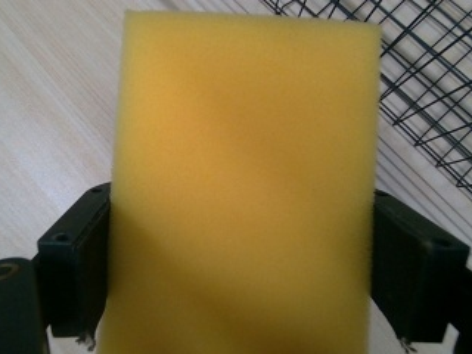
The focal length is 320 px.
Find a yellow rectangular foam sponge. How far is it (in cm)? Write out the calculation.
Pixel: (244, 192)
Edge pixels: (112, 181), (371, 192)
Apparent size = √((371 - 112)² + (192 - 181)²) = 259 px
Actual size ≈ 6.7 cm
Depth = focal length × actual size / apparent size = 320 × 6.7 / 259 = 8.3 cm
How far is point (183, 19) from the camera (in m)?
0.081
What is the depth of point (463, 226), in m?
0.143
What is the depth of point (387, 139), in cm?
15.1
